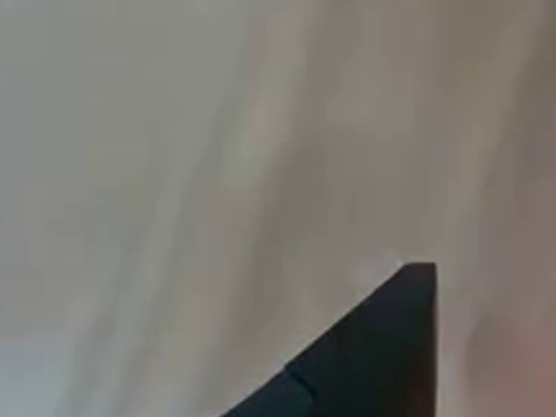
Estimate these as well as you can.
How far does the spot at pixel (346, 346) lie from the point of view of this shot in m? No need to be exact.
=> 0.08 m.
is the camera less than 0.05 m away from the spot at pixel (129, 392)
Return a boolean.
=> False
please estimate depth for the spot at pixel (531, 109)
[m] No need to be exact.
=> 0.12 m.
Checking: how far is the spot at pixel (75, 9) from my camera right now in m? No need to be exact.
=> 0.11 m.
Please estimate how far the spot at pixel (129, 392) lies from the spot at pixel (75, 9). [m] No need to be exact.
=> 0.05 m.
What depth would a depth sensor at the camera report for the spot at pixel (302, 88) in m? No need to be exact.
=> 0.12 m.
